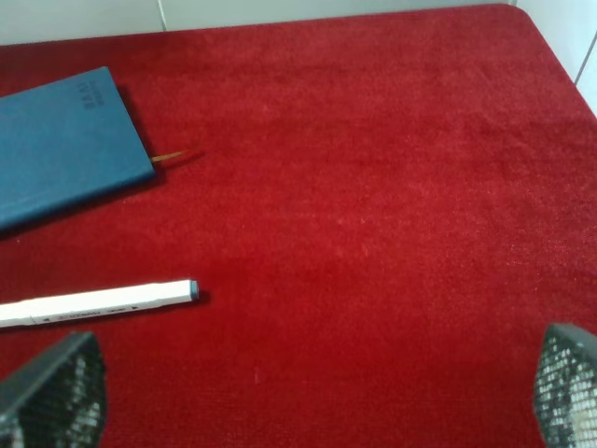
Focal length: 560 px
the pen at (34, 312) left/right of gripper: left
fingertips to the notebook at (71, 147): 45cm
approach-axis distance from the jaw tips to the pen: 25cm
